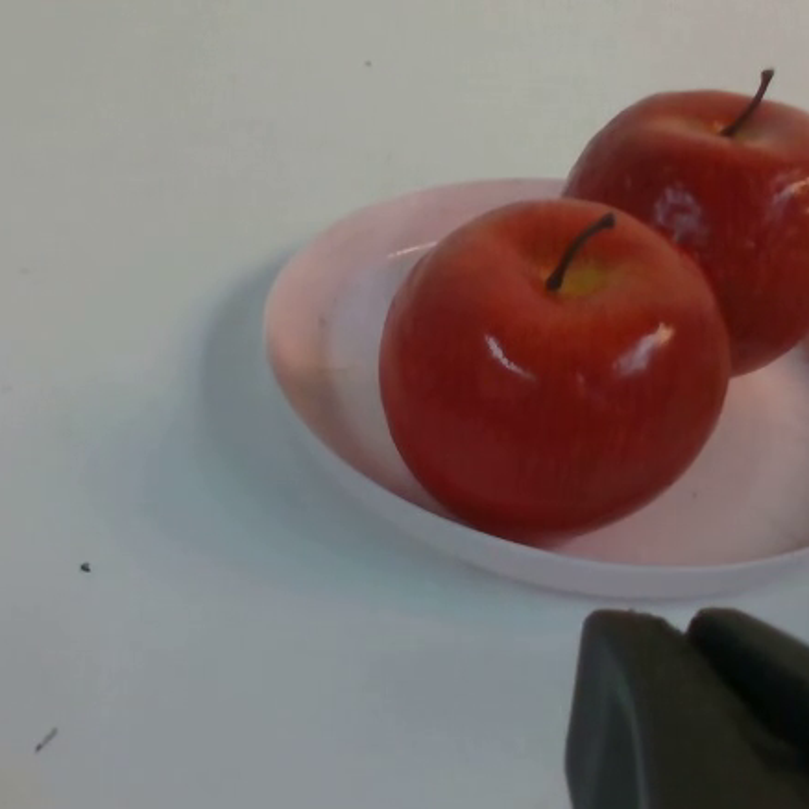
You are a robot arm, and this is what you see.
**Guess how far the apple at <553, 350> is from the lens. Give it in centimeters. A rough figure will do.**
Somewhere near 24 centimeters.

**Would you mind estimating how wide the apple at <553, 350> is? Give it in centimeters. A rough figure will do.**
It's about 8 centimeters across.

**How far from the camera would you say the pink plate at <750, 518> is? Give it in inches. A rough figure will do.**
11 inches or so.

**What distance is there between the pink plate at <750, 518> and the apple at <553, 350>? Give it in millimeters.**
About 94 millimeters apart.

